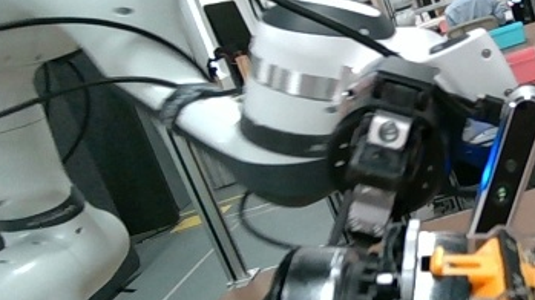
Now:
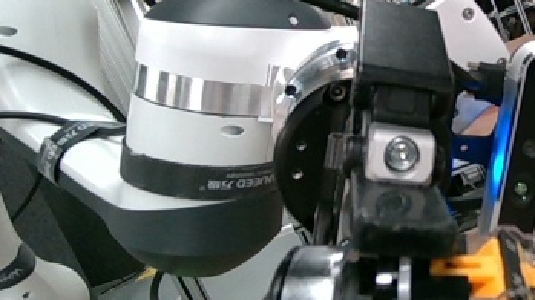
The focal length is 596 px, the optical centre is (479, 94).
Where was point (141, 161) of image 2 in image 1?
moved
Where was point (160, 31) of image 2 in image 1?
moved
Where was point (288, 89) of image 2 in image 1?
moved
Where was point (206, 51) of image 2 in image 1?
moved
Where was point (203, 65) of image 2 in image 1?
moved
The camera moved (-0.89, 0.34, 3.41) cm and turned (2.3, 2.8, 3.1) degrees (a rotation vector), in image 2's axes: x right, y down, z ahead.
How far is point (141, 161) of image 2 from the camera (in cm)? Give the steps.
Same point in image 1: it moved, so can't triangulate
Estimated depth ≈ 32.5 cm
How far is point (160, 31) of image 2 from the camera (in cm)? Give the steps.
Same point in image 1: it moved, so can't triangulate
Estimated depth ≈ 31.7 cm
